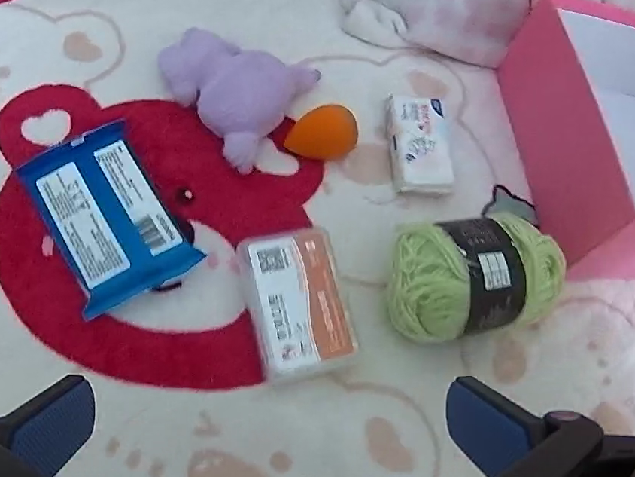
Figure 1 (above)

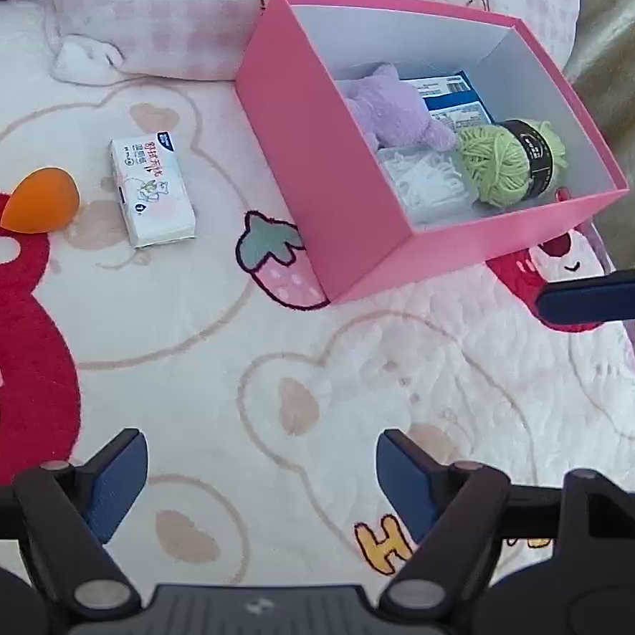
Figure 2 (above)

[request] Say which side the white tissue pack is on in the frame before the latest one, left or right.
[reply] Right.
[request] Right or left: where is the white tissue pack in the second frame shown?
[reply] Left.
